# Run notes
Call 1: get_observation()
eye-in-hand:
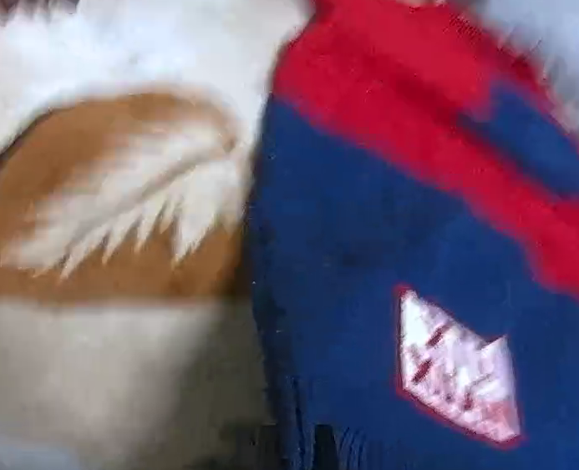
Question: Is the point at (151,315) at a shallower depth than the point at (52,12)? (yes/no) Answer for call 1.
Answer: Yes.

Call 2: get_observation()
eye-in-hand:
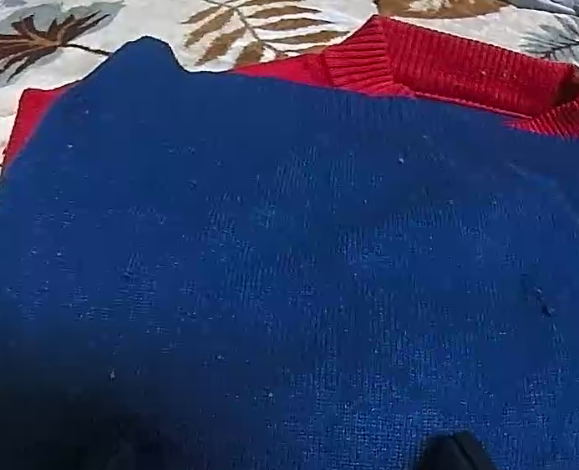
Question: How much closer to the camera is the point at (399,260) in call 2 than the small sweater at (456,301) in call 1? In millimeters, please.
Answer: 102

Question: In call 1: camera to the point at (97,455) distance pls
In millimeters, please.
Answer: 135

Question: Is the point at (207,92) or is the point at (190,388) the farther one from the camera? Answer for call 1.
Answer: point at (207,92)

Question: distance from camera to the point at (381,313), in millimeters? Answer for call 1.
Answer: 212

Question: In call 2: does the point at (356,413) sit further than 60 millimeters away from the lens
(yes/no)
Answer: Yes.

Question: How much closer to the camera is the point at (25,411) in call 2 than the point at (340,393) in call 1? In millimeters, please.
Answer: 65

